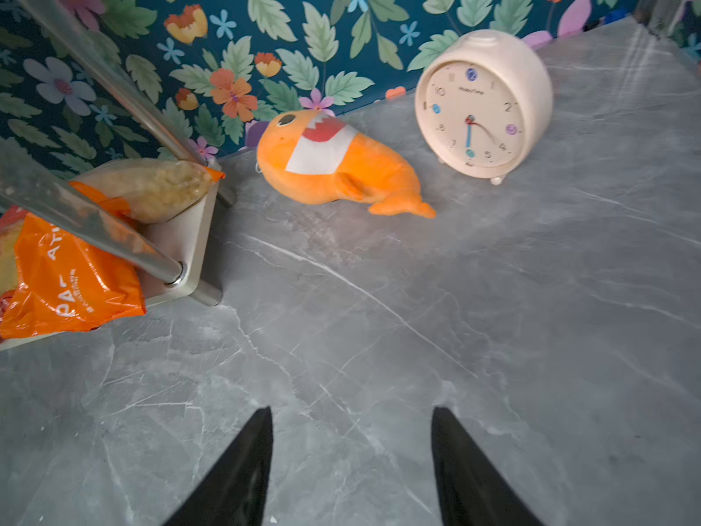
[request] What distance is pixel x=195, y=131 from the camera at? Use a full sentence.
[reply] From the viewpoint of this photo, pixel x=195, y=131 is 0.532 m away.
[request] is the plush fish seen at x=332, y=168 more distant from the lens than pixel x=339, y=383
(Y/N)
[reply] Y
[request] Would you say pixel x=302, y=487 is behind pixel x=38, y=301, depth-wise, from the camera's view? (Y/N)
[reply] N
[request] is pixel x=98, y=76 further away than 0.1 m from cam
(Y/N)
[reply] Y
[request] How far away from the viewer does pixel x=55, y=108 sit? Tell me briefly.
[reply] Judging by eye, pixel x=55, y=108 is 0.495 m from the camera.
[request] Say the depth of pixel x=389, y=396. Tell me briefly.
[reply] The scene depth at pixel x=389, y=396 is 0.260 m.
